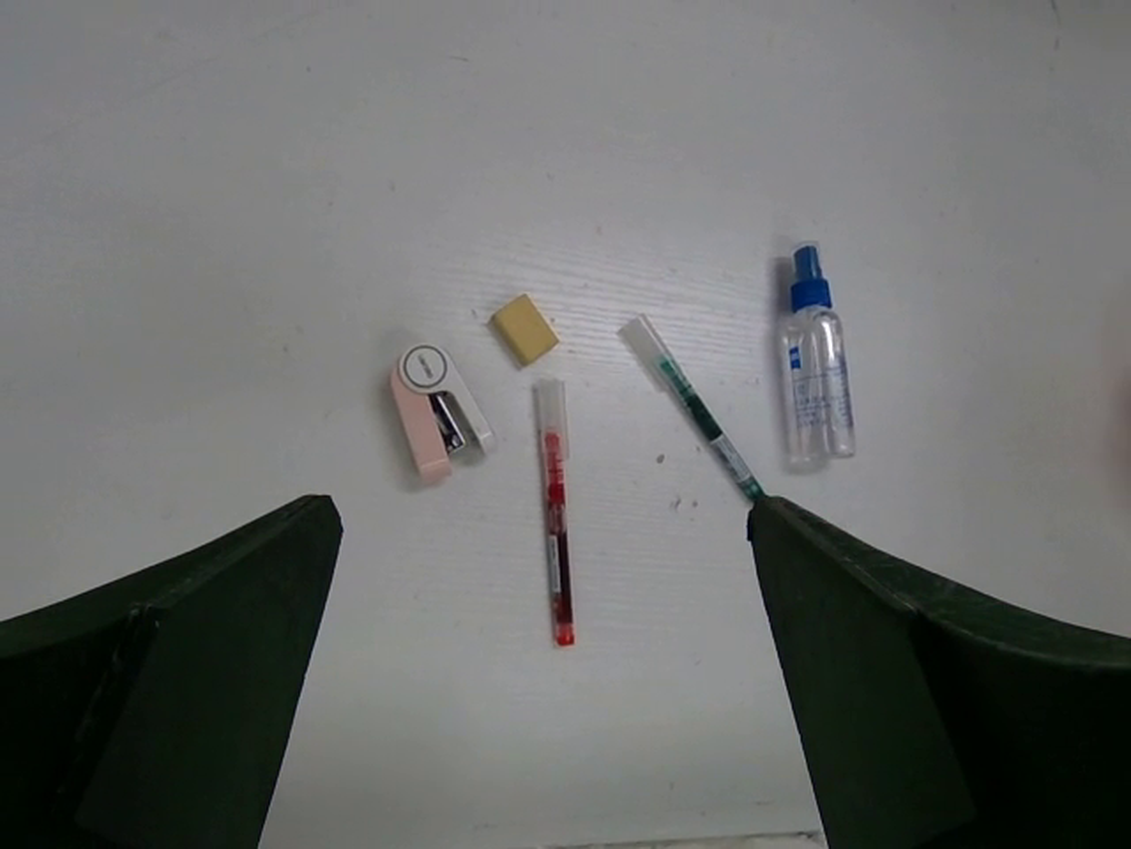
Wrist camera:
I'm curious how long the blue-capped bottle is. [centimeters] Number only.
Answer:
13.2
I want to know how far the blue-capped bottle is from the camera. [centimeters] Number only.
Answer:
40.2
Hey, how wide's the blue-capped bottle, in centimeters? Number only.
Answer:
3.9
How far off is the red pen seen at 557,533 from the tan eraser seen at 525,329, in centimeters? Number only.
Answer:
10.9
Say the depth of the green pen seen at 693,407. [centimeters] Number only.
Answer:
39.5
